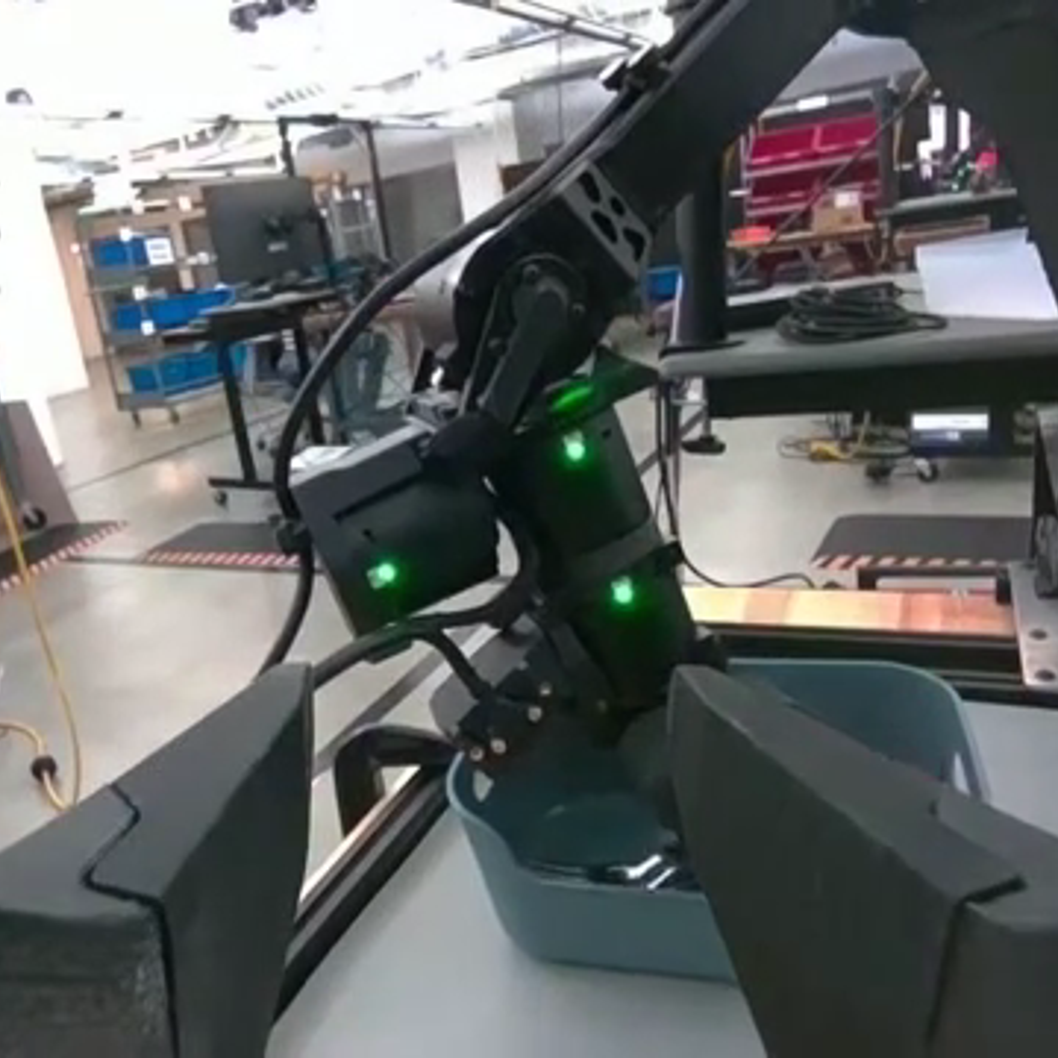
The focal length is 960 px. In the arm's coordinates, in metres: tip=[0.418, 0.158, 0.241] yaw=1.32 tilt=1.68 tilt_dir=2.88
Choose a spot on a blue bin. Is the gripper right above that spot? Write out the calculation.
Blue bin: at (559, 812)
Spot straight below the gripper: below the picture
Gap right in the picture ≈ 0.032 m
Gap up in the picture ≈ 0.339 m
Picture right, in the arm's axes = (cos(yaw), sin(yaw)) = (cos(1.32), sin(1.32)) = (0.248, 0.969)
Picture up, in the arm's axes = (-sin(yaw), cos(yaw)) = (-0.969, 0.248)
Move = gap right × picture right + gap up × picture up = 0.032 × (0.248, 0.969) + 0.339 × (-0.969, 0.248) = (-0.321, 0.115) m
New position = tip + move = (0.418, 0.158) + (-0.321, 0.115) = (0.097, 0.273) m
Length of the move = √((-0.321)² + 0.115²) = 0.341 m
Lined up (within 0.02 m)? 0.341 ≥ 0.02, so no
